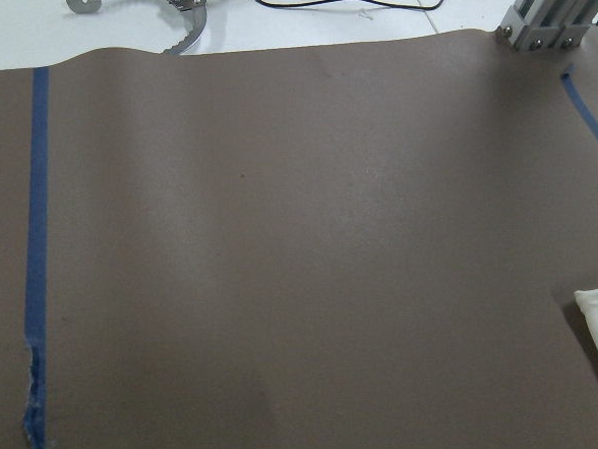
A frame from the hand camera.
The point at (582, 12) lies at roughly 37.7 cm from the camera.
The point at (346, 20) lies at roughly 57.3 cm from the camera.
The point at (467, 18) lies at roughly 60.1 cm from the camera.
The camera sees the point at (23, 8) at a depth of 51.7 cm.
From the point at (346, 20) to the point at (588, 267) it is 40.8 cm.
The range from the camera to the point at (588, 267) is 29.8 cm.
